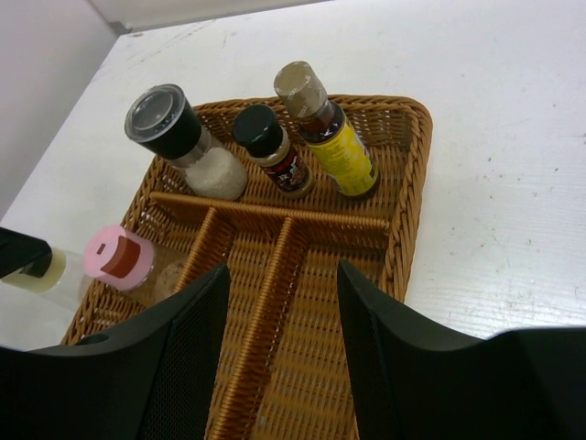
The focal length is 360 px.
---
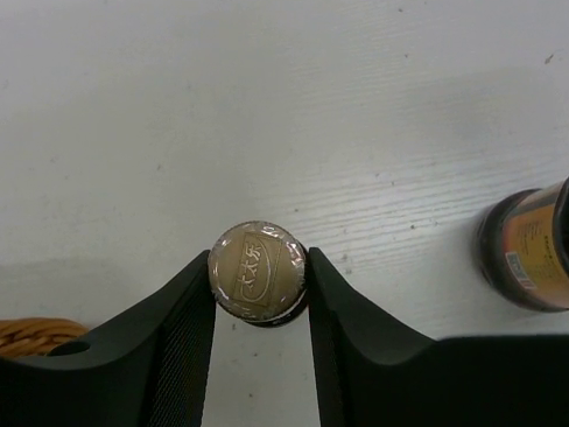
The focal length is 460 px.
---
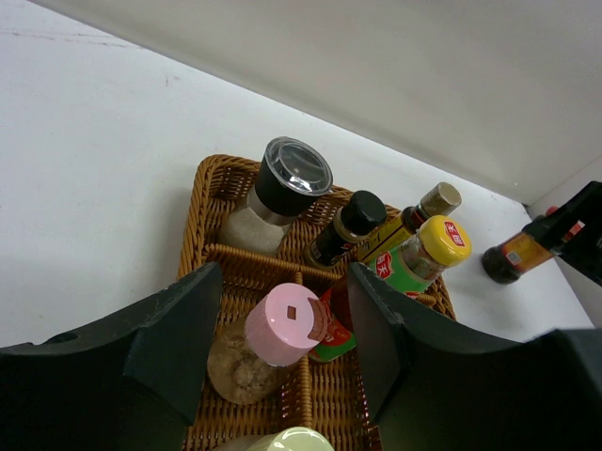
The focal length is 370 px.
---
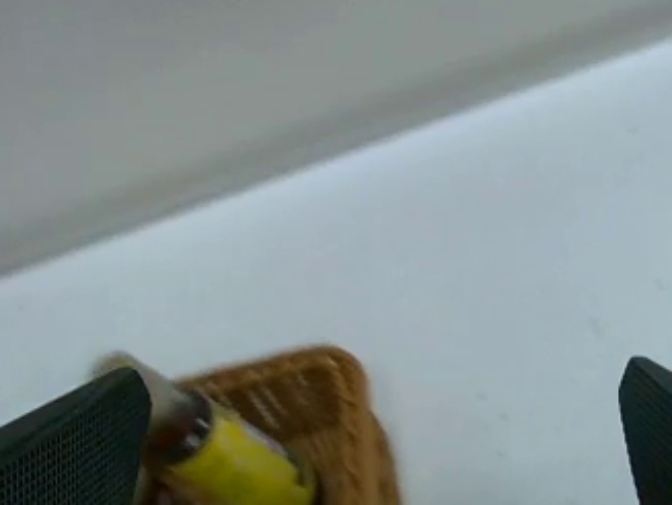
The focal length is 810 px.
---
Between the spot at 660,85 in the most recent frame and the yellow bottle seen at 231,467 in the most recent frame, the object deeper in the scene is the spot at 660,85 in the most recent frame.
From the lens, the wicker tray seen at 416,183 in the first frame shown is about 27.8 centimetres away.
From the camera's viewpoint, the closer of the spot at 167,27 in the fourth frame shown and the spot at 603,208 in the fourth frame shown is the spot at 603,208 in the fourth frame shown.
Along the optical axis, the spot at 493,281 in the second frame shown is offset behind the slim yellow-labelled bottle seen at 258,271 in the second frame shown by 12.1 centimetres.
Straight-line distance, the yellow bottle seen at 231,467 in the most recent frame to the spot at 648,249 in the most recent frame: 27.5 centimetres.
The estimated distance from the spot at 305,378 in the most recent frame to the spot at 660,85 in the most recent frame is 33.7 centimetres.
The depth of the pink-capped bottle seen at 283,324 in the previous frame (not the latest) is 23.1 centimetres.
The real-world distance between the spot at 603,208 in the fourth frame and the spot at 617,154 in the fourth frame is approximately 5.0 centimetres.
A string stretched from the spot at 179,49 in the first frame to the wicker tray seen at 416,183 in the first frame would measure 51.9 centimetres.
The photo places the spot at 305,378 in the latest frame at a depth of 45.0 centimetres.
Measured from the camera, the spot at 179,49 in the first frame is 61.4 centimetres away.
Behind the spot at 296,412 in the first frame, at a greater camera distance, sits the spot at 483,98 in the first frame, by 7.5 centimetres.
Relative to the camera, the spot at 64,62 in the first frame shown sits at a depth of 69.9 centimetres.
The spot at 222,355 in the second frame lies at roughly 27.4 centimetres from the camera.
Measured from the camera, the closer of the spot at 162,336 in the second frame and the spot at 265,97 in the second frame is the spot at 162,336 in the second frame.
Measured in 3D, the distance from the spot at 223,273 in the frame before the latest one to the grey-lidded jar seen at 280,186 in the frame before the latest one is 10.6 centimetres.
